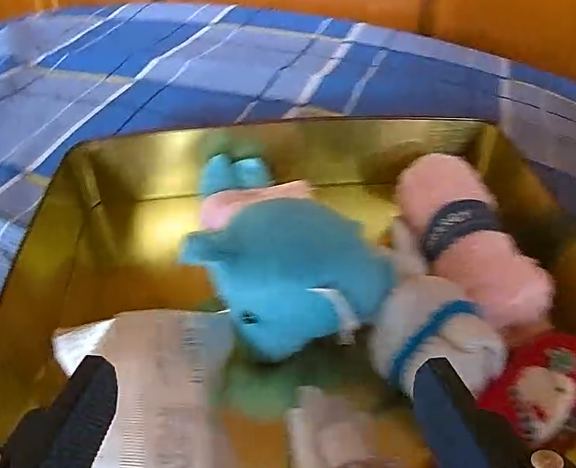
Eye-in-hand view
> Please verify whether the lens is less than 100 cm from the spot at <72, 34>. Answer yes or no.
Yes
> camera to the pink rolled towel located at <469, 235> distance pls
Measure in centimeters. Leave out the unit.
23
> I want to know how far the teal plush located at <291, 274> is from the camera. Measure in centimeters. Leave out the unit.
18
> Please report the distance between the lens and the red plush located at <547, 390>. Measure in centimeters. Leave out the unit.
17
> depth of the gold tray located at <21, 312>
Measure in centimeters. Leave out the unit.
20
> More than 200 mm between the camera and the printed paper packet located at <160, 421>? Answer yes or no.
No
